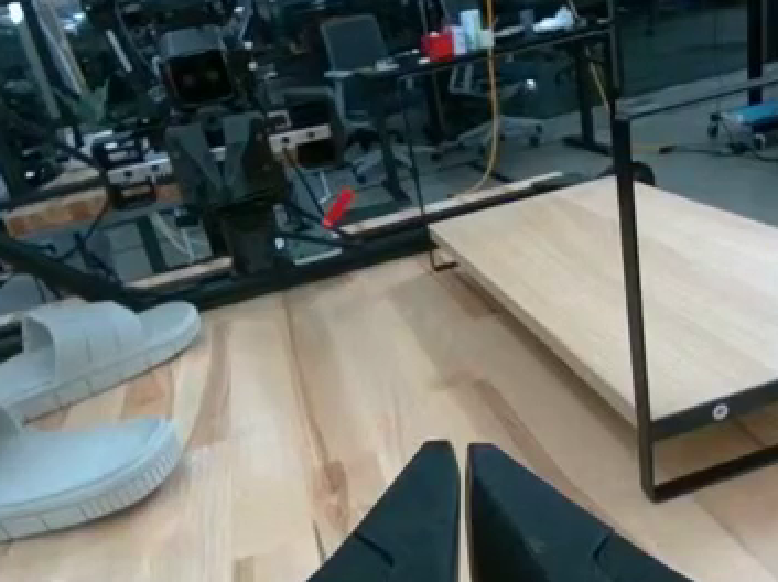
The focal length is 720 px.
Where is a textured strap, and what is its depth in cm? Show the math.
Location: (91, 333)
Edge pixels: (23, 343), (144, 337)
Apparent size = √((144 - 23)² + (343 - 337)²) = 121 px
Actual size ≈ 10.3 cm
Distance from the camera = focal length · actual size / apparent size = 720 · 10.3 / 121 = 61.3 cm
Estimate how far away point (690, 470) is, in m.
0.357
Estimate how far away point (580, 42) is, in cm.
468.4
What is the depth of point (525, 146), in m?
5.229
